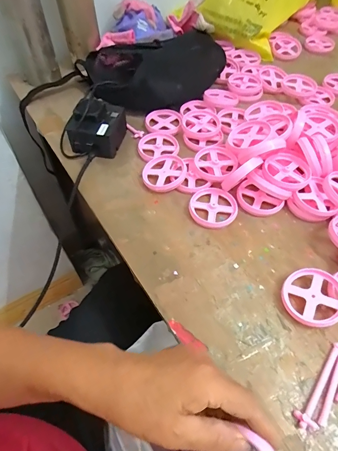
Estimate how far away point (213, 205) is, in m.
0.406
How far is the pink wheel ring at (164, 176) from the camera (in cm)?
44.0
